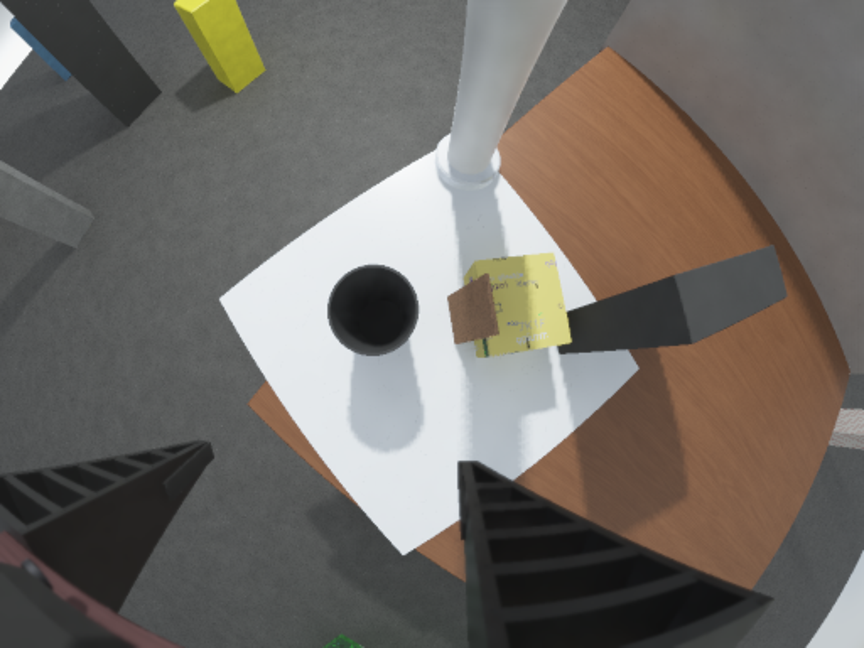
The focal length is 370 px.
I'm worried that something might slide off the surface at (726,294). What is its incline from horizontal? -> about 0 deg
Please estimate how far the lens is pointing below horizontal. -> about 83 deg
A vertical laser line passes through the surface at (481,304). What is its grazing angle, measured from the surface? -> about 15 deg
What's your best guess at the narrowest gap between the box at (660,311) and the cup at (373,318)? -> about 7 in
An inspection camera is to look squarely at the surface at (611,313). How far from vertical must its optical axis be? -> about 90 deg
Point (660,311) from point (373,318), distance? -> about 13 in
